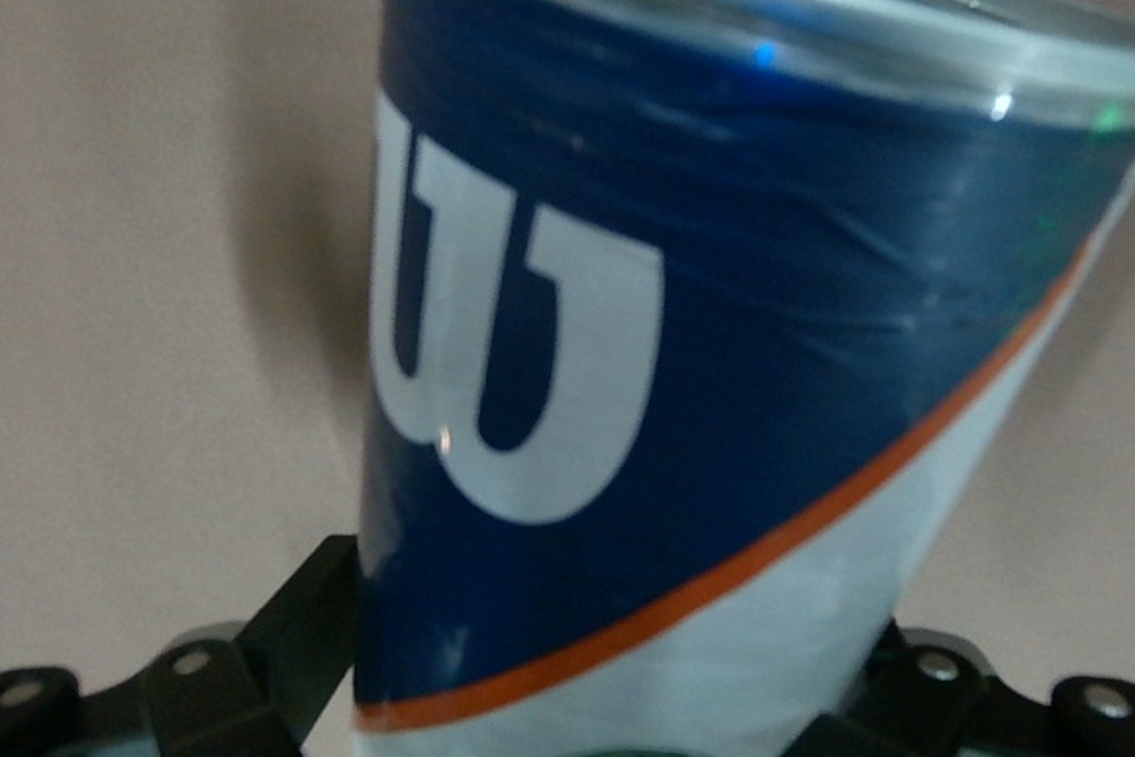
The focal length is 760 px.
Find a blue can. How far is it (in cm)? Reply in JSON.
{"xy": [726, 385], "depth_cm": 11.2}
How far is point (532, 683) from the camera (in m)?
0.103
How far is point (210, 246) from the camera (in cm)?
13.5
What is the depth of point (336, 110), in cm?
12.2
